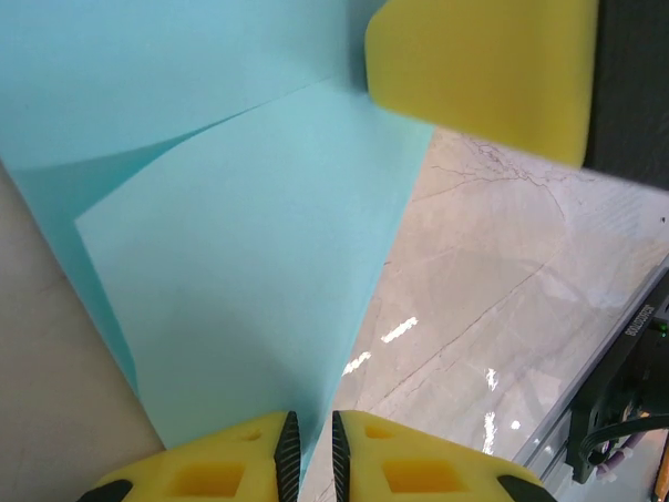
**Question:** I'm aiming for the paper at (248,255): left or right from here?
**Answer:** left

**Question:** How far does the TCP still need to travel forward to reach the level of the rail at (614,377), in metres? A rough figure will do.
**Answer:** 0.13

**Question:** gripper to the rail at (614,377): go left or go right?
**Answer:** right

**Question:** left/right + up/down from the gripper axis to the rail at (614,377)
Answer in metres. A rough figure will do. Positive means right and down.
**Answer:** 0.18, 0.10

